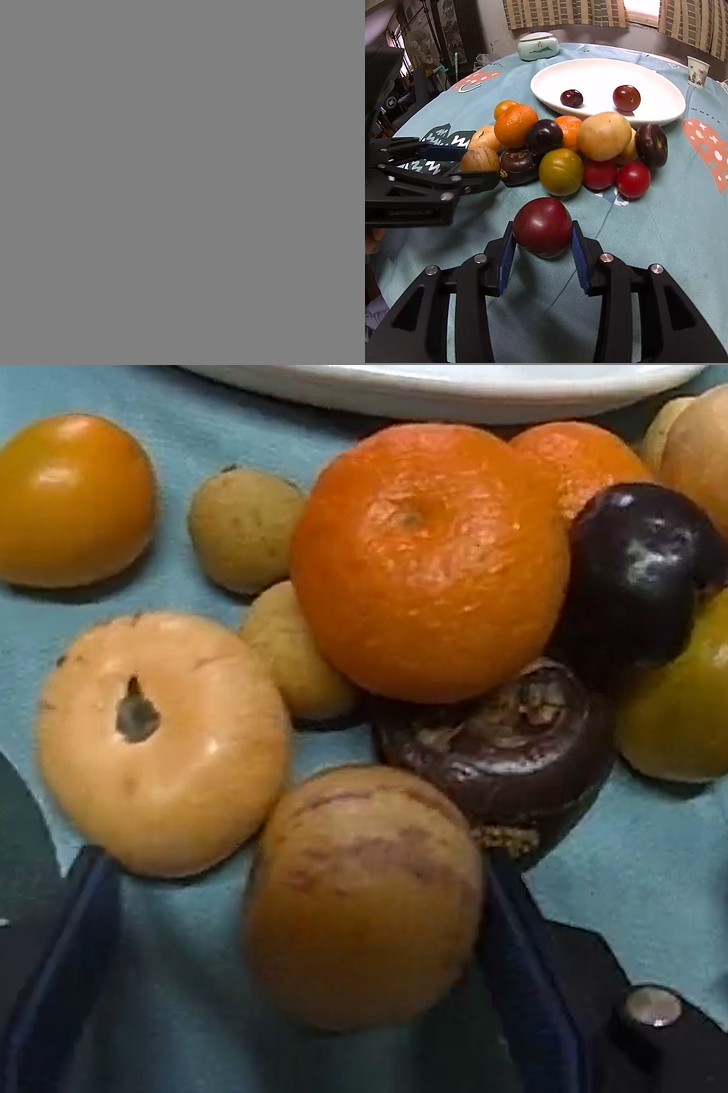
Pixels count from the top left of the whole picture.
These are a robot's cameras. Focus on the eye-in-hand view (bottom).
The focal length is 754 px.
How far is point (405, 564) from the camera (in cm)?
10.6
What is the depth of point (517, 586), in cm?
10.6
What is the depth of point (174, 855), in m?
0.12
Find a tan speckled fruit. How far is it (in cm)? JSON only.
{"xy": [364, 895], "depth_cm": 9.3}
